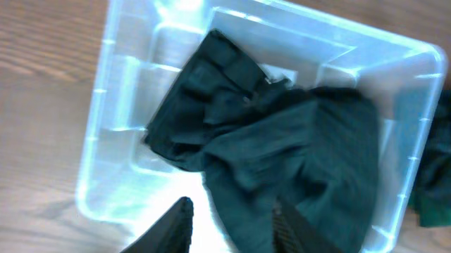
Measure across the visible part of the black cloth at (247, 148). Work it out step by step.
Actual span ≈ 32.9 cm
Edge pixels: (158, 110), (374, 204)
Span in pixels = sqrt((374 - 158)^2 + (204 - 110)^2) = 236 px
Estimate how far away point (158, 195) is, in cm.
38.4
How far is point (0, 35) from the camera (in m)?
0.331
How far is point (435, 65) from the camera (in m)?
0.279
